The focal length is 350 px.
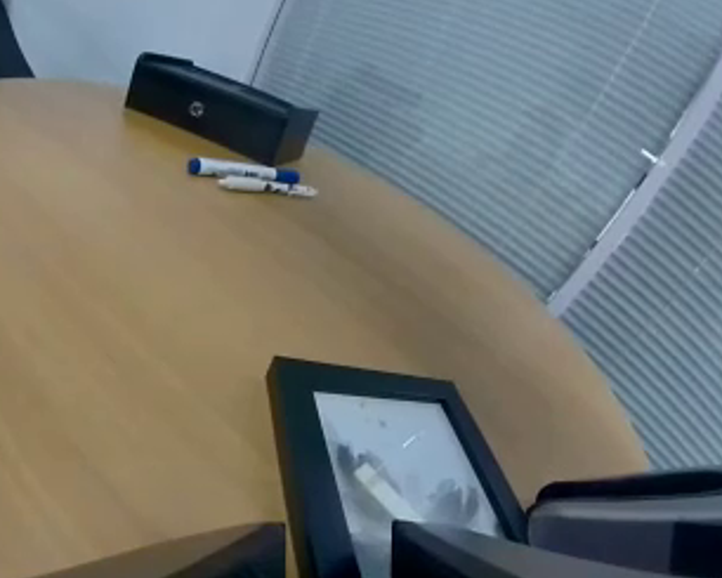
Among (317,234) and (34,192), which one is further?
(317,234)

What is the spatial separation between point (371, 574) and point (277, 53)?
55.60 inches

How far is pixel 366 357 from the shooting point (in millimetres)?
222

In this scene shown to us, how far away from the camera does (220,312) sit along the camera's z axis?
0.193 m

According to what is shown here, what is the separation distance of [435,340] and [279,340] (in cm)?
13.9

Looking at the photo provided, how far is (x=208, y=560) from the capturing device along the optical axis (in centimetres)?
6.2

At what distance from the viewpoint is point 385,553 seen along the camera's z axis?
0.104 meters

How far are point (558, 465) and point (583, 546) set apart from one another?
0.138 metres

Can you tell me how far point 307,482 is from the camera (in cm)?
11.9

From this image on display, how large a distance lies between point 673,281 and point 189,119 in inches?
36.14

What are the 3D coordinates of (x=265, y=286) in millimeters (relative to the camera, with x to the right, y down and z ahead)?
(-64, -2, 236)

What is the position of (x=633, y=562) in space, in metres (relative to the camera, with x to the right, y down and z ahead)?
(0.100, 0.092, 0.086)

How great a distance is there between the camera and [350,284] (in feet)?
0.973

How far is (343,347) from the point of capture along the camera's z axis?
21.8 centimetres

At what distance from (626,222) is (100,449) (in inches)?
34.70

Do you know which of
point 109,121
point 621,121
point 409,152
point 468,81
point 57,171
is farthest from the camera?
point 409,152

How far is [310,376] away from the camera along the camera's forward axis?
0.161m

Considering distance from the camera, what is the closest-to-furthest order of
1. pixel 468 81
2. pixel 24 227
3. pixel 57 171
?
1. pixel 24 227
2. pixel 57 171
3. pixel 468 81

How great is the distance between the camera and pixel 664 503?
88 mm

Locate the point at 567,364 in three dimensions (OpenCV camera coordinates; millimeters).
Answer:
(265, 89, 415)

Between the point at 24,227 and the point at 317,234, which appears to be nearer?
the point at 24,227

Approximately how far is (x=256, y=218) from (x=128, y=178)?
0.396ft

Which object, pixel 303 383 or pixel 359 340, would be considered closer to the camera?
pixel 303 383
